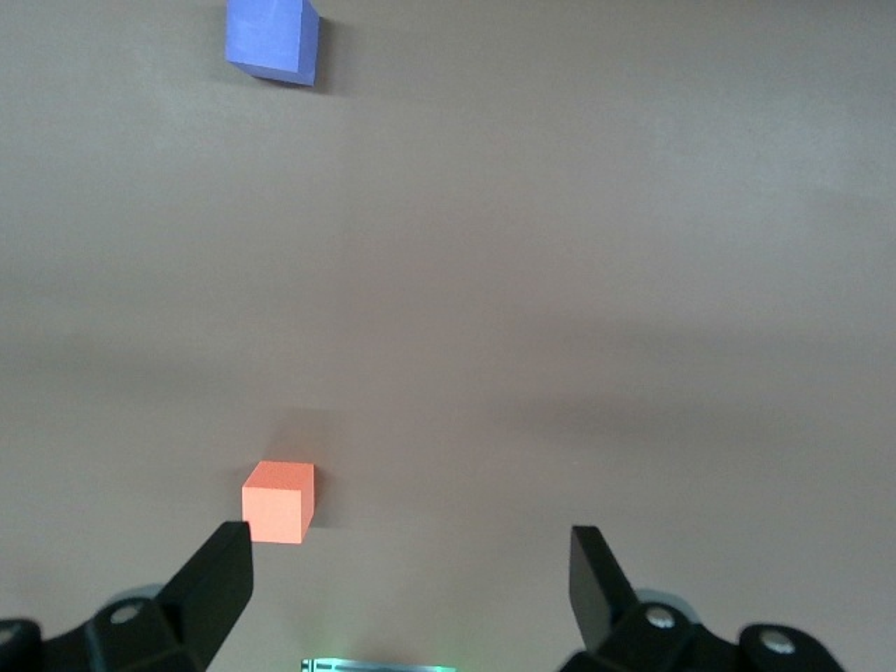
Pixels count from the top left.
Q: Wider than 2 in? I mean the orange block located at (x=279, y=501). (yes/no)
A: Yes
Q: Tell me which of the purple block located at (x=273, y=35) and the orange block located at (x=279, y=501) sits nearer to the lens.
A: purple block
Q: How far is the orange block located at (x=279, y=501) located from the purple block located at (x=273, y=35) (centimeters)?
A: 43.1
